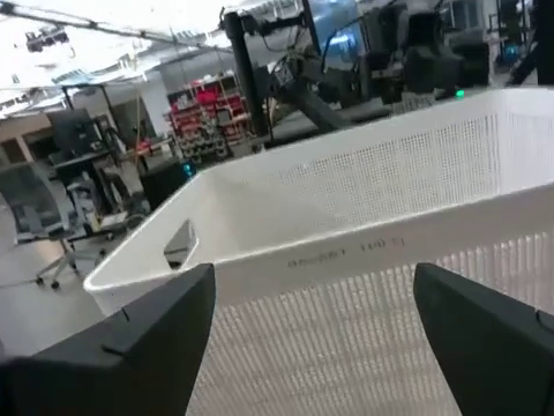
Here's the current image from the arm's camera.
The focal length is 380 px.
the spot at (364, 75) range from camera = 52.6 cm
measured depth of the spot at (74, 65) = 506.0 cm
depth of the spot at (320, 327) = 19.2 cm
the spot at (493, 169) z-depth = 43.2 cm
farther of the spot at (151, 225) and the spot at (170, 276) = the spot at (151, 225)
